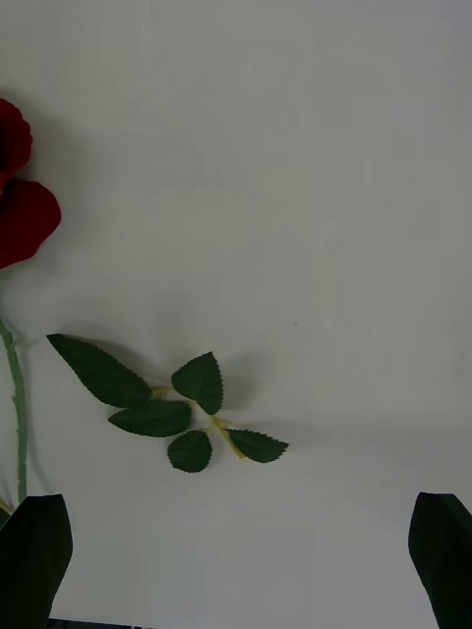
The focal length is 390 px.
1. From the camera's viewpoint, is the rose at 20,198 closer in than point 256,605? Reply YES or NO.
YES.
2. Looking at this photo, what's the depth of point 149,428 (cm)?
25.1 centimeters.
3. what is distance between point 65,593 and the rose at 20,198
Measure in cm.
36.0 centimeters.
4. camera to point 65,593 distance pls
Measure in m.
0.356 meters.
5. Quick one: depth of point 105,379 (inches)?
9.2 inches.
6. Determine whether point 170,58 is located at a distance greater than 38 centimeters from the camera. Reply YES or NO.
NO.
